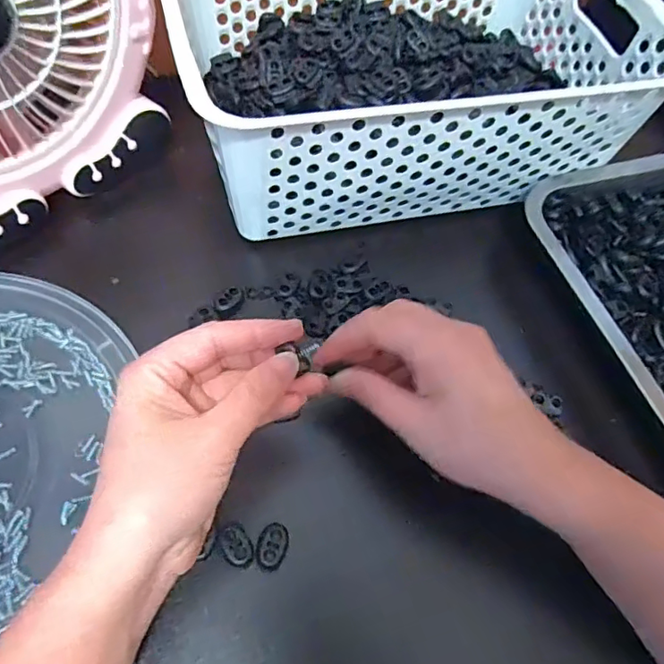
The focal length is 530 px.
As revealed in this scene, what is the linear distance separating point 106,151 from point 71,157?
2.4 cm

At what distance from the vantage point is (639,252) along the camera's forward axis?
0.374 metres

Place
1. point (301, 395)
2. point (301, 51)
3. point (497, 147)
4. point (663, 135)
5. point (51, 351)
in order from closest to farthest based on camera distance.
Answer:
1. point (301, 395)
2. point (51, 351)
3. point (497, 147)
4. point (301, 51)
5. point (663, 135)

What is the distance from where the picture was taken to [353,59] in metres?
0.393

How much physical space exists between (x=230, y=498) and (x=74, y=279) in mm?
187

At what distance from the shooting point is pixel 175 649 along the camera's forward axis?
0.276 meters

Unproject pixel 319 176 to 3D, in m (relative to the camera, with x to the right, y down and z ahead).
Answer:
(-0.009, -0.095, 0.325)

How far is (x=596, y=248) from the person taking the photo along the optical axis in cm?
37.6

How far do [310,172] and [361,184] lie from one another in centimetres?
3.6

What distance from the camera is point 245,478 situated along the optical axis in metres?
0.327

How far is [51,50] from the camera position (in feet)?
1.025

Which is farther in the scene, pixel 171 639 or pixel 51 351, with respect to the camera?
pixel 51 351

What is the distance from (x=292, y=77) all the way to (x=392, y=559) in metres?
0.336

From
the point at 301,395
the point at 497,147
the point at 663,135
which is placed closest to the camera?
the point at 301,395

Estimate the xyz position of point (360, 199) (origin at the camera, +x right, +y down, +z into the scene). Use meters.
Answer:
(0.018, -0.087, 0.353)

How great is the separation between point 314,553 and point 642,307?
0.260 meters

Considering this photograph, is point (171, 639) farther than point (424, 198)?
No

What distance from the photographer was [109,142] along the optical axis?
0.375 metres

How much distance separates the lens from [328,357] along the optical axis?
11.12 inches

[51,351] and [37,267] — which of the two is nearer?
[51,351]

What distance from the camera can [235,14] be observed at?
0.428 meters

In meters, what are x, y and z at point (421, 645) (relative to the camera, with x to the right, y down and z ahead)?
(0.052, 0.187, 0.324)

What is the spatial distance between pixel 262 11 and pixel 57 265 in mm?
264
